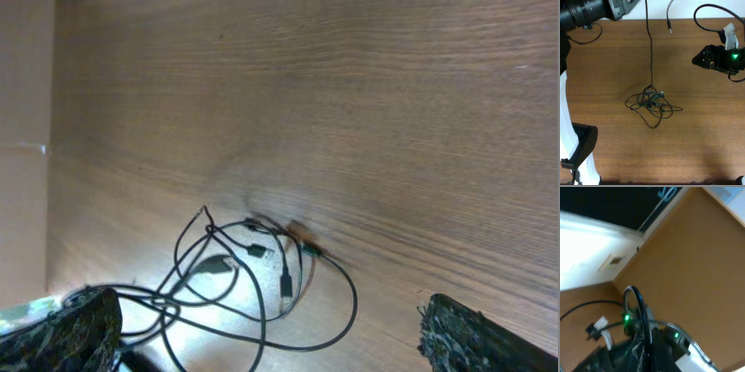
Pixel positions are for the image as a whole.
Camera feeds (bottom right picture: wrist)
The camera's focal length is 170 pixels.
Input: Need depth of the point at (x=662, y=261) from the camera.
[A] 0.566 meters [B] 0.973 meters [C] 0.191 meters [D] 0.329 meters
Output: [B]
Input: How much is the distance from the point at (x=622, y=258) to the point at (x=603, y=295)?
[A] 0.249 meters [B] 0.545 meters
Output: [A]
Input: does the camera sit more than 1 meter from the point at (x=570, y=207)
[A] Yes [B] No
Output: [B]
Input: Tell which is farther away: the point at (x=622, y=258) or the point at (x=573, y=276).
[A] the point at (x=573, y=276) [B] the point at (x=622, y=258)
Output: [B]
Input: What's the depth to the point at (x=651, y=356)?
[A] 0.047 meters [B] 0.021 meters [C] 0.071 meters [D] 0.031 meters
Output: [C]
